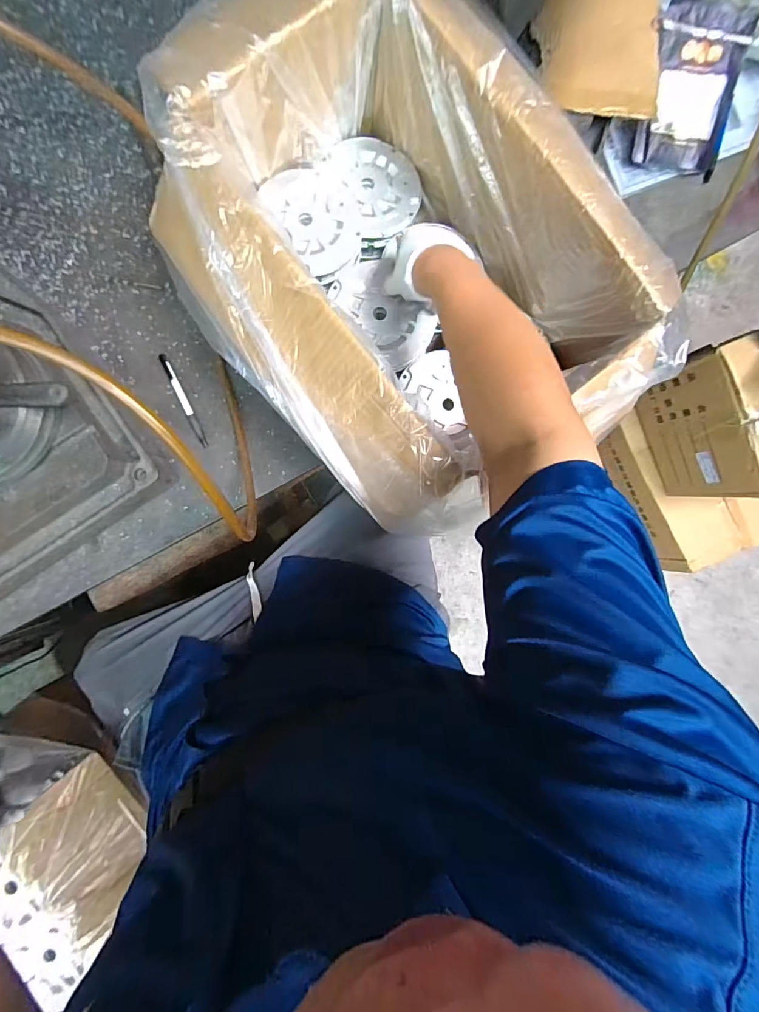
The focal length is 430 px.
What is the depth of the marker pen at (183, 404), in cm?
60.5
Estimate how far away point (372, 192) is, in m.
0.548
